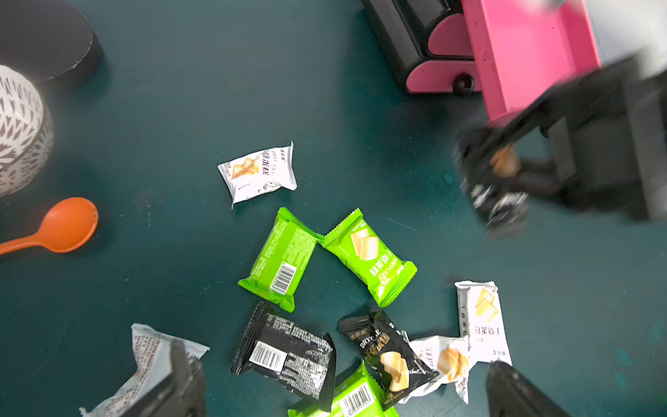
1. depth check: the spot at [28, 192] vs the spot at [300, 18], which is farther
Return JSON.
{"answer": "spot at [300, 18]"}
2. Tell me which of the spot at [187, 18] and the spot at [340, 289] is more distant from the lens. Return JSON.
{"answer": "spot at [187, 18]"}
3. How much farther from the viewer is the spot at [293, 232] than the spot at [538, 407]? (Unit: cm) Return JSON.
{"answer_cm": 20.4}
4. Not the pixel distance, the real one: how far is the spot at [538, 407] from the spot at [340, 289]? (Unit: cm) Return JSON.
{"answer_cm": 21.2}
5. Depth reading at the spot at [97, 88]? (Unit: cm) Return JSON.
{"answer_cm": 30.9}
